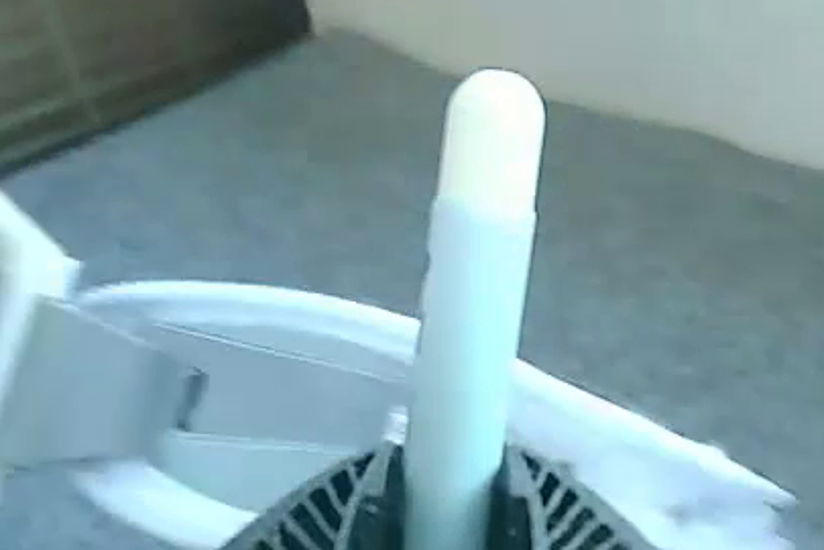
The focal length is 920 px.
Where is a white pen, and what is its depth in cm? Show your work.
Location: (475, 273)
Edge pixels: (407, 422), (506, 434)
Size in pixels = √((506 - 407)² + (434 - 422)²) = 100 px
True size ≈ 1.3 cm
Distance from the camera = focal length × true size / size in pixels = 920 × 1.3 / 100 = 12.0 cm
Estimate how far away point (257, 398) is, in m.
0.18
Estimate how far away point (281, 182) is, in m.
0.56
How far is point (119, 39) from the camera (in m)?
0.70
